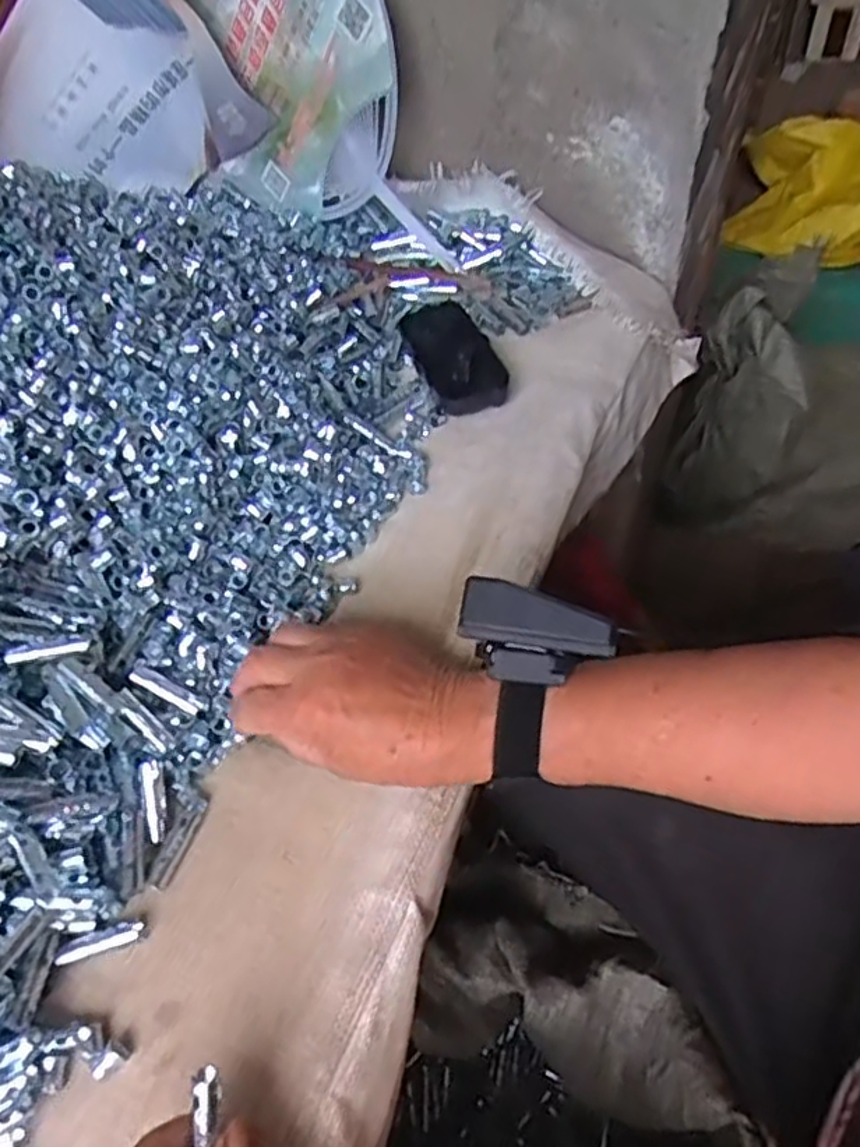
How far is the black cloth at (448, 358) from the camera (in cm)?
57.4
